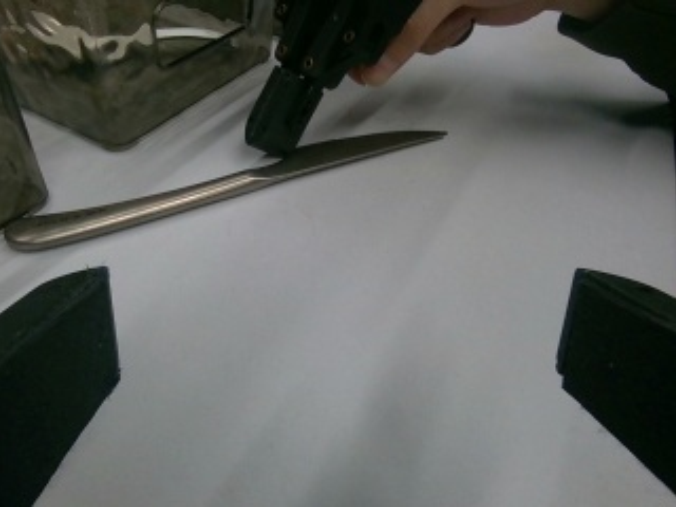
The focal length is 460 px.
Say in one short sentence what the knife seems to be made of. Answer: The knife seems to be made of metal.
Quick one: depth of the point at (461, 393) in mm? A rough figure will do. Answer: 167
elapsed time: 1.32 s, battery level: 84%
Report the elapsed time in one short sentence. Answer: The elapsed time is 1.32 s.
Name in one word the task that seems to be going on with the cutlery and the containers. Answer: Sorting
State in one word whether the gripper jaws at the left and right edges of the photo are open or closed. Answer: Open
